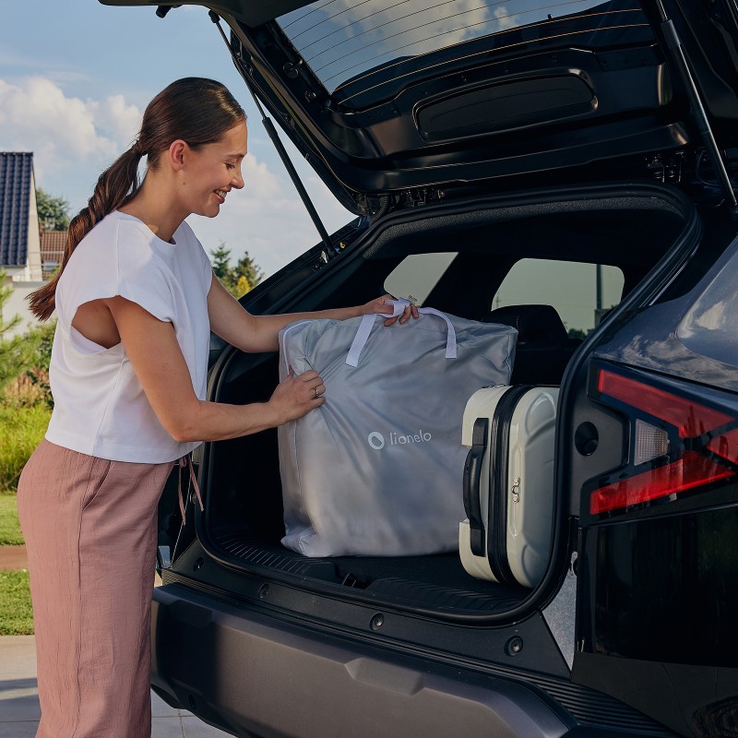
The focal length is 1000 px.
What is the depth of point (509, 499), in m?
1.916
